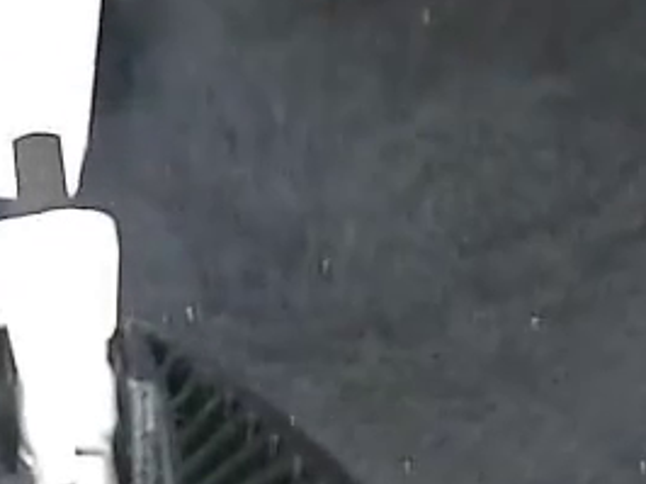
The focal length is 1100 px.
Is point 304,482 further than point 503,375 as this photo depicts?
No

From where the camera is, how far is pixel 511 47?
0.170m

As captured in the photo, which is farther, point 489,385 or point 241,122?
point 489,385

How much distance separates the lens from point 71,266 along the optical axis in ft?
0.388

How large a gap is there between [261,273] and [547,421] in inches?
2.60

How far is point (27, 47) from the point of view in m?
0.143

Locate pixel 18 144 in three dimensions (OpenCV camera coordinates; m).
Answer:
(-0.036, -0.012, 0.127)

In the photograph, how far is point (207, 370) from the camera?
0.396 feet

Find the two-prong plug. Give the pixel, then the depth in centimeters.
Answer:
[59,370], 12.0 centimeters

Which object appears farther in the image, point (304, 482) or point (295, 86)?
point (295, 86)

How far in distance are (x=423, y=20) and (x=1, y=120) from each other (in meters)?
0.063

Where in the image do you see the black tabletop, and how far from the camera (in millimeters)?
(533, 3), 166 millimeters

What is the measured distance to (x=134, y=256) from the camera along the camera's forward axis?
0.187 m

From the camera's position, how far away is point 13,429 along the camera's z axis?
119mm

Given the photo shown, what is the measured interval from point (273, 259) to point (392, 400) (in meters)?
0.042

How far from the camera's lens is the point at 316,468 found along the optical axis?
0.350 feet

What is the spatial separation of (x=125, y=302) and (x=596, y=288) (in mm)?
81

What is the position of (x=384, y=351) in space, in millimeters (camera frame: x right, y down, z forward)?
(11, 20, 206)

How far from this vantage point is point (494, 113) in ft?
0.580
